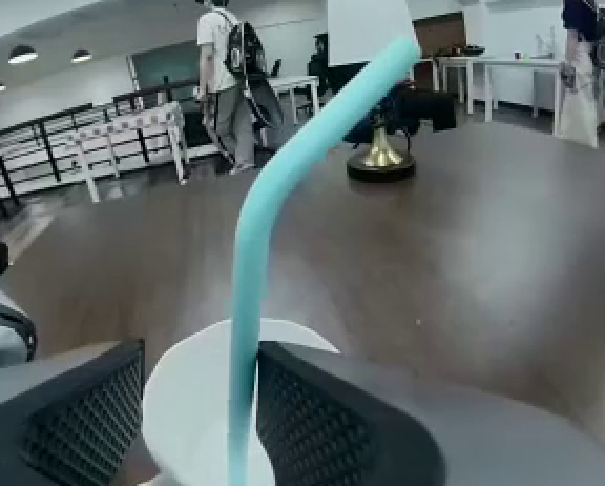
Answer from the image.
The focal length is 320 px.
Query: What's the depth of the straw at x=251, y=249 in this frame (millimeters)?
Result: 91 millimeters
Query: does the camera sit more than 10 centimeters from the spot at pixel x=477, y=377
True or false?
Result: true
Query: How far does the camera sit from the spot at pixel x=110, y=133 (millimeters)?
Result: 2366 millimeters
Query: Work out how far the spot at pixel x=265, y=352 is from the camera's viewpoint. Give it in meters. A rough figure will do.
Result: 0.10 meters
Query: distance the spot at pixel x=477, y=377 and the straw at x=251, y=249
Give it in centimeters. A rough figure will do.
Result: 23 centimeters
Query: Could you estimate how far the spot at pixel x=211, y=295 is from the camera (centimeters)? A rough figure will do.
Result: 34 centimeters
